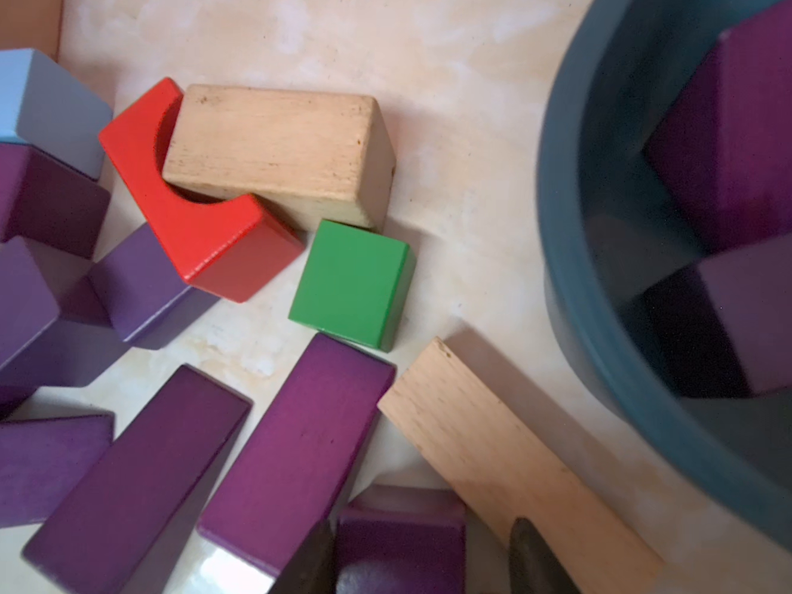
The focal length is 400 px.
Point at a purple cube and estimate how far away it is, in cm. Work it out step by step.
Location: (400, 538)
Opposite edges: (337, 576), (464, 583)
Span in the image = sqrt((464 - 337)^2 + (583 - 576)^2) = 127 px
True span ≈ 2.7 cm
Depth = focal length * true span / span in the image = 400 * 2.7 / 127 = 8.5 cm
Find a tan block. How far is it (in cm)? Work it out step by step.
Location: (297, 147)
Opposite edges: (276, 204), (283, 91)
Span in the image = sqrt((283 - 276)^2 + (204 - 91)^2) = 113 px
True span ≈ 3.0 cm
Depth = focal length * true span / span in the image = 400 * 3.0 / 113 = 10.6 cm
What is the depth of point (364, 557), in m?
0.086
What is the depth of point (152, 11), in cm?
16.6
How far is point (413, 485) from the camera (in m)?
0.118
